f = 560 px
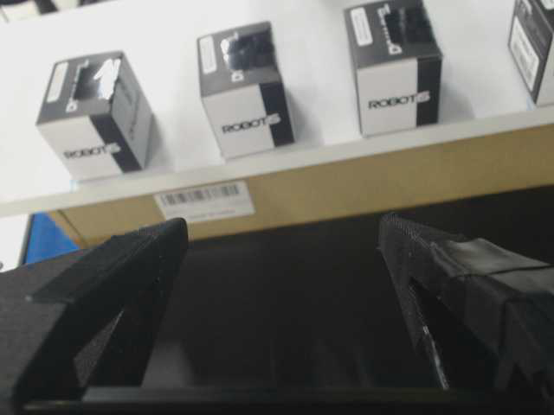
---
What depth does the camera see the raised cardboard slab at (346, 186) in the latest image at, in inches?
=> 16.7
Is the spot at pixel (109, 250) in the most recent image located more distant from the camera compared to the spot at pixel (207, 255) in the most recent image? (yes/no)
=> no
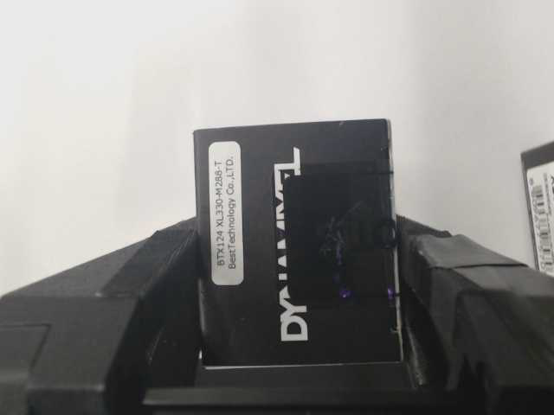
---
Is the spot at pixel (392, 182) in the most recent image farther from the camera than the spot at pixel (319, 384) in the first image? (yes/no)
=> no
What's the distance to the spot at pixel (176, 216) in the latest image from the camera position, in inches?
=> 7.2
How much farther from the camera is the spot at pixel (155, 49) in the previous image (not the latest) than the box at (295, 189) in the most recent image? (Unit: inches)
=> 12.5
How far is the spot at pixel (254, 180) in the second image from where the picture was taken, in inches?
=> 5.1
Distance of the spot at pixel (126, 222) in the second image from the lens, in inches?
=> 7.2
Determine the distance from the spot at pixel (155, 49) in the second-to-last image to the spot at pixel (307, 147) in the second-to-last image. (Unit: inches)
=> 6.7
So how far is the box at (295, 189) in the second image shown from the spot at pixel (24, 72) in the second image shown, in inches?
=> 4.3
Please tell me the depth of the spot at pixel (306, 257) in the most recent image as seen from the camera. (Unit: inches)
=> 5.0
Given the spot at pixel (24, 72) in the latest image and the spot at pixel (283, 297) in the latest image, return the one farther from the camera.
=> spot at pixel (24, 72) in the latest image
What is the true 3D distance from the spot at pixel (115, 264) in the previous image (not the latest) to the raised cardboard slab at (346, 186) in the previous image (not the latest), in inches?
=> 12.9
